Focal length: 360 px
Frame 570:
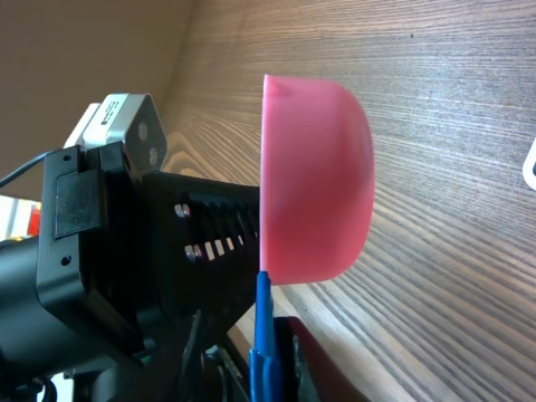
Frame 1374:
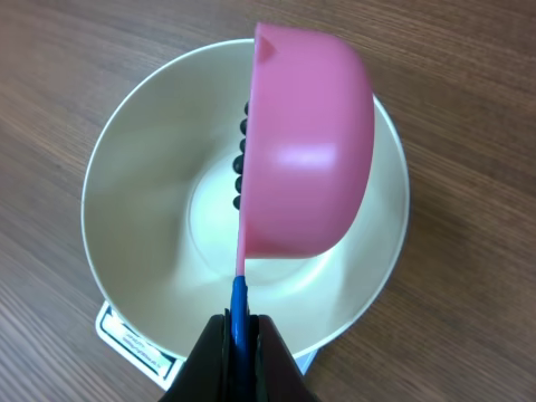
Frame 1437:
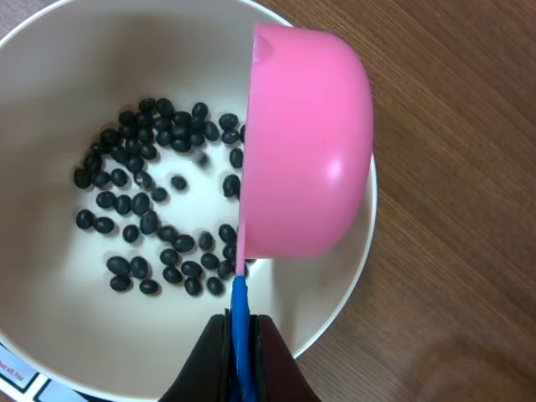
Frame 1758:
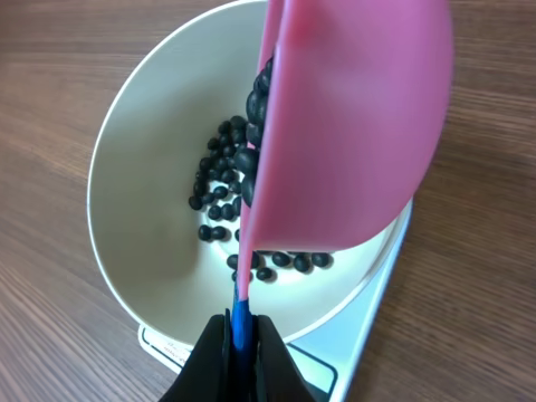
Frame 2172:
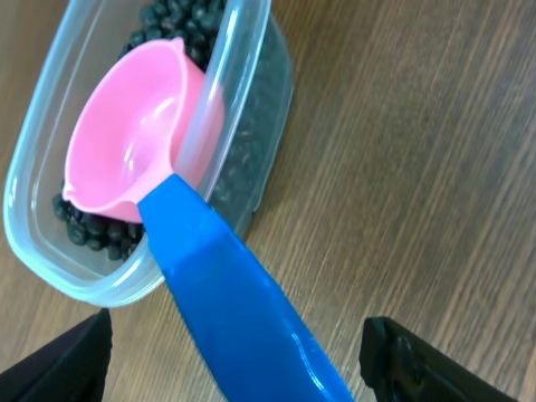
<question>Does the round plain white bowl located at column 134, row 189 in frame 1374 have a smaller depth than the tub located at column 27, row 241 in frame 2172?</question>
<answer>No</answer>
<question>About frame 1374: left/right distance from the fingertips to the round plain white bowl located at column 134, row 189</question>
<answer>70mm left</answer>
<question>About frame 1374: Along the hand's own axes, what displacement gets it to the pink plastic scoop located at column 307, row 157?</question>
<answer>17mm right, 42mm up, 19mm forward</answer>
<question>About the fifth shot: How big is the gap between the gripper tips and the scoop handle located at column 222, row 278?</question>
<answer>20mm</answer>
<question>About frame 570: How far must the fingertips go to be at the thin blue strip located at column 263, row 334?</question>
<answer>16mm</answer>
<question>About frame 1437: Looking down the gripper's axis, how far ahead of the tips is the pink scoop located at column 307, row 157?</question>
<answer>9mm</answer>
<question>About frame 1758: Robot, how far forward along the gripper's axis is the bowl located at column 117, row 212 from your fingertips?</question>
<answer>117mm</answer>
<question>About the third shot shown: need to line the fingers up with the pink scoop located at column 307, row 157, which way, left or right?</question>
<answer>Right</answer>
